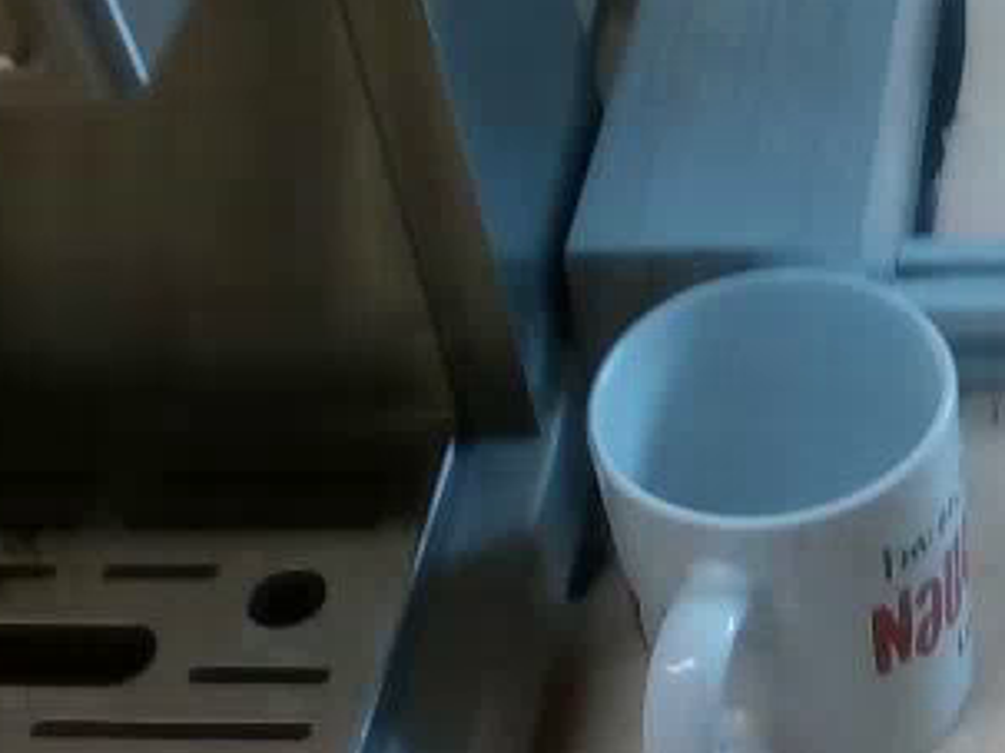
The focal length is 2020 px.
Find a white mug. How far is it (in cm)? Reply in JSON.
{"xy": [791, 532], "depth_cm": 42.1}
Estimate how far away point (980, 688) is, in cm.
49.9
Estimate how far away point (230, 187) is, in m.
0.471
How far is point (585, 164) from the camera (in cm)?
55.0
